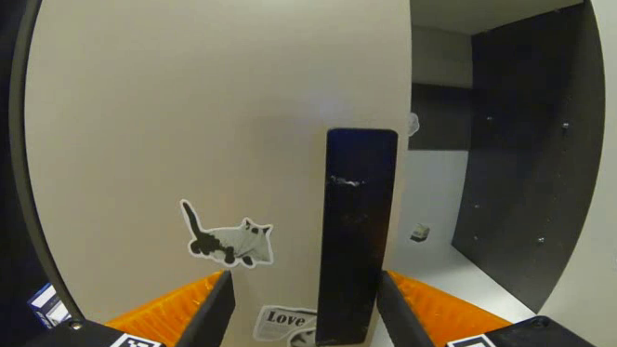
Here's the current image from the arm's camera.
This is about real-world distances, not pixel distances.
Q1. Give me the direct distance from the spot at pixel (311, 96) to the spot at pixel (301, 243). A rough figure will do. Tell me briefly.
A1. Somewhere around 90 mm.

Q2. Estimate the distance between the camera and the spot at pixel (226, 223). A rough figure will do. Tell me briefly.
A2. Estimated at 156 mm.

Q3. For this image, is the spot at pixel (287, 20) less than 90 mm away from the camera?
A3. no

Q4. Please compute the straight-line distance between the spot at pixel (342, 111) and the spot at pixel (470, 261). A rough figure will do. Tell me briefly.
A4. About 431 mm, straight-line.

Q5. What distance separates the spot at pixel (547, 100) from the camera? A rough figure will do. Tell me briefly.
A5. About 250 mm.

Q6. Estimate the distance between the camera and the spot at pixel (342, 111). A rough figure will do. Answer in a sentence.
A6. It's about 143 mm away.

